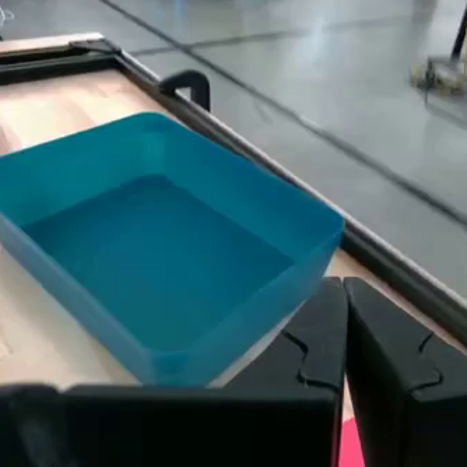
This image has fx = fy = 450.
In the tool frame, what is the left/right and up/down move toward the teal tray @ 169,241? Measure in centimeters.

left 13.0 centimeters and down 11.0 centimeters

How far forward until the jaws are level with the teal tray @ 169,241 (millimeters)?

approx. 284 millimeters

